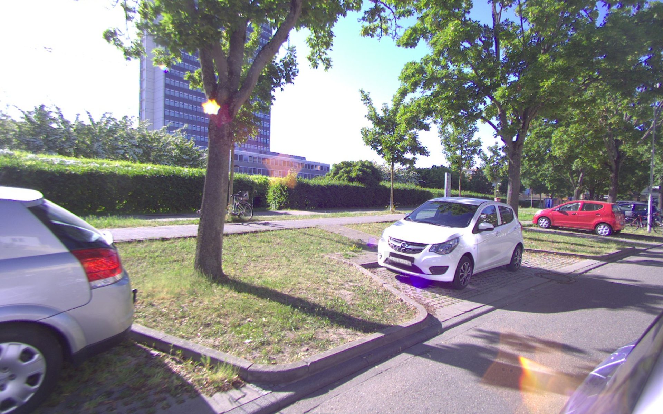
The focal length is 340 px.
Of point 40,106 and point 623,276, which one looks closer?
point 623,276

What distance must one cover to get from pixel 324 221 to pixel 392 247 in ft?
19.8

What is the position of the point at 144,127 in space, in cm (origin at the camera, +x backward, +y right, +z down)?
(-2792, -1488, -597)

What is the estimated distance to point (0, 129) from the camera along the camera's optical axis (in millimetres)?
24088

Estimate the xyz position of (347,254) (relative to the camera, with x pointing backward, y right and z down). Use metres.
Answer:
(-7.35, 0.45, 1.06)

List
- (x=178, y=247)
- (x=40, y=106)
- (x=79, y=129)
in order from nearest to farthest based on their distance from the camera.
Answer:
1. (x=178, y=247)
2. (x=40, y=106)
3. (x=79, y=129)

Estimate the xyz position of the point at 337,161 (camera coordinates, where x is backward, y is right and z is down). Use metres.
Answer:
(-26.16, 0.80, -3.01)

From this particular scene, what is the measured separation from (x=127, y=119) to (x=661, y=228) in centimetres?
3670

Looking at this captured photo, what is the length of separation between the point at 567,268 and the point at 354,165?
18.1 metres

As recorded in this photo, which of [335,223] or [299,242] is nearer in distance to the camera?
[299,242]

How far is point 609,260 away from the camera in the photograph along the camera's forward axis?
874 cm

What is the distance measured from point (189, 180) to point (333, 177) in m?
12.5

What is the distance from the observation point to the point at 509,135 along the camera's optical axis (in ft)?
39.2

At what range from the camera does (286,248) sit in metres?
7.63

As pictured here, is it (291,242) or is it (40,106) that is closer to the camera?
(291,242)

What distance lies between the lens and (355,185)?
22.2 m

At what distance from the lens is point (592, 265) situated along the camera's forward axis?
812 centimetres

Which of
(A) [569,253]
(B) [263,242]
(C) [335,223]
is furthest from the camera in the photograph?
(C) [335,223]

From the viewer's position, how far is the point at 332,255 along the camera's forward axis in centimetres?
729

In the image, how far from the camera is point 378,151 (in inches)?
741

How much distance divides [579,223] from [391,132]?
9659mm

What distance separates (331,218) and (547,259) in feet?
23.3

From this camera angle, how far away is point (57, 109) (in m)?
24.3
